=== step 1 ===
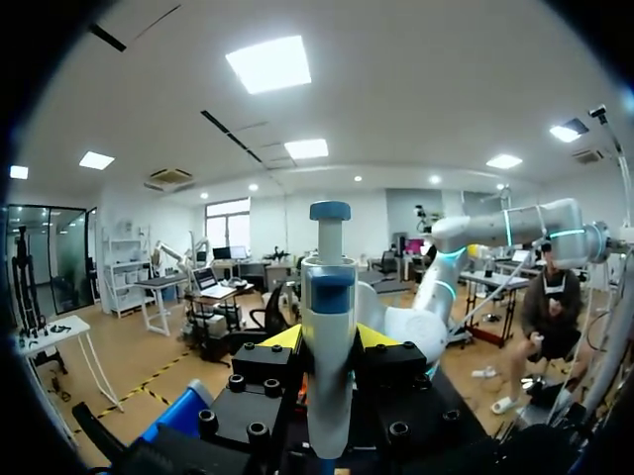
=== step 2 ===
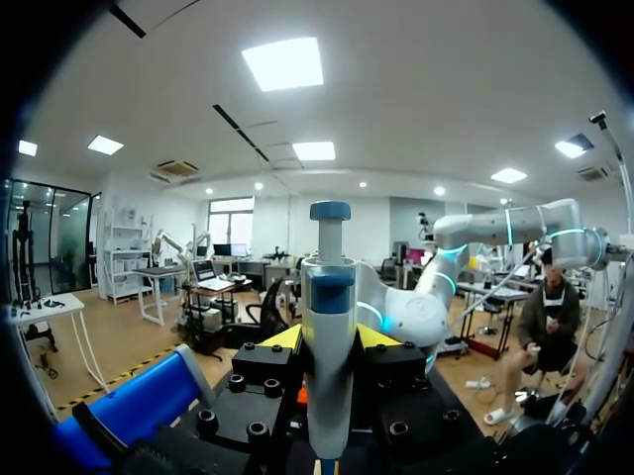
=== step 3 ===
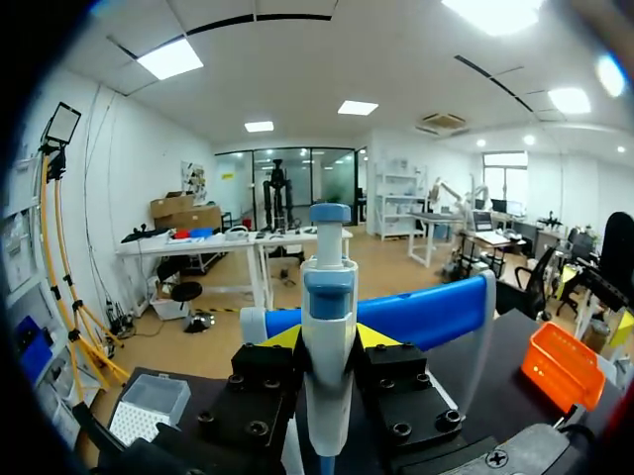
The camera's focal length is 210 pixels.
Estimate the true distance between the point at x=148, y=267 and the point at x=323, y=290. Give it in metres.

about 3.11 metres

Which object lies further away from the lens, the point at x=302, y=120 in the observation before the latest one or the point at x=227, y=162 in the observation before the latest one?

the point at x=227, y=162 in the observation before the latest one

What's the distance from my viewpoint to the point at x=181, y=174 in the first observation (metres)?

about 3.08 metres

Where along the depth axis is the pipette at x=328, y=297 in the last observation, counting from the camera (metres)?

about 0.08 metres

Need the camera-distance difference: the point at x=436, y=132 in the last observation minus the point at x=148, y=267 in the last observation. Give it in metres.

about 1.68 metres

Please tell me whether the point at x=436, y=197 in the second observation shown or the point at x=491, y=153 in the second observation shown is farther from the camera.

the point at x=436, y=197 in the second observation shown

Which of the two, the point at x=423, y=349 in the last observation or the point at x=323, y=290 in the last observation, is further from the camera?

the point at x=423, y=349 in the last observation

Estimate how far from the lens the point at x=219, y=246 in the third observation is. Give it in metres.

about 1.52 metres

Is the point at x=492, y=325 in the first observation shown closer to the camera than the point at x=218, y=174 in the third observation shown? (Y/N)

Y

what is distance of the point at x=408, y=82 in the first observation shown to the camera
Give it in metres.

about 1.39 metres

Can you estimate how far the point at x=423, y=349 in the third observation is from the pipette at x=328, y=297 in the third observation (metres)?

about 0.18 metres

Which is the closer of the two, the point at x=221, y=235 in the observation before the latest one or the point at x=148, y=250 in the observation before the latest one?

the point at x=148, y=250 in the observation before the latest one

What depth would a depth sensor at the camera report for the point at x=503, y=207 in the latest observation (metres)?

about 3.98 metres

